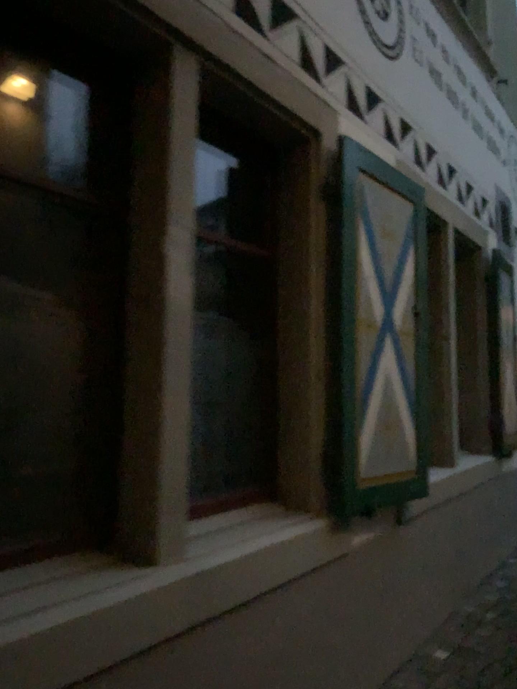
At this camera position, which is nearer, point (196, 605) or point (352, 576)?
point (196, 605)

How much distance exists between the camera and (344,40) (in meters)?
2.59

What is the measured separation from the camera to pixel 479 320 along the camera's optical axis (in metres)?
4.41

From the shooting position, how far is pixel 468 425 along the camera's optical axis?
426cm

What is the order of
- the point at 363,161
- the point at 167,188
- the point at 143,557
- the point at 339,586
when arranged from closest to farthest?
the point at 143,557, the point at 167,188, the point at 339,586, the point at 363,161

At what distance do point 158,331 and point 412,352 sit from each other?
64.6 inches

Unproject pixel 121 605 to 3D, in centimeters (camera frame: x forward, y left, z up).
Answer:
(141, 33, -65)

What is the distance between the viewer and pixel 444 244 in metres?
3.82

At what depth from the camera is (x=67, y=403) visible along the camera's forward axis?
64.3 inches

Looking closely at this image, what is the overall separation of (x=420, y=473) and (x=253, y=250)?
1325 millimetres

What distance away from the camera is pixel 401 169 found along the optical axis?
3.10 meters

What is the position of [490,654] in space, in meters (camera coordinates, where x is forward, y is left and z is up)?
(2.88, -1.15, -1.57)

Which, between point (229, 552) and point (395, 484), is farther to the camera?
point (395, 484)

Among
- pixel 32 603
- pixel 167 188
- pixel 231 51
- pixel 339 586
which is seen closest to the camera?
pixel 32 603

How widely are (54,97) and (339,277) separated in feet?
4.11

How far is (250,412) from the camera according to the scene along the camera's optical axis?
2363 mm

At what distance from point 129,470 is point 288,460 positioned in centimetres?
81

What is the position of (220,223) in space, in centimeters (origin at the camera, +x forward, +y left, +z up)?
(271, 17, 53)

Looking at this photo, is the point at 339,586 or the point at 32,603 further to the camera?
the point at 339,586

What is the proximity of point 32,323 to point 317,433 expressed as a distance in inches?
46.2

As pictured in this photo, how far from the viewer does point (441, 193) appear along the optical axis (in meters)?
3.68

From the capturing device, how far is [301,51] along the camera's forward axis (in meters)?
2.29

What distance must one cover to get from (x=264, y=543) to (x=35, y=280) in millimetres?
1085
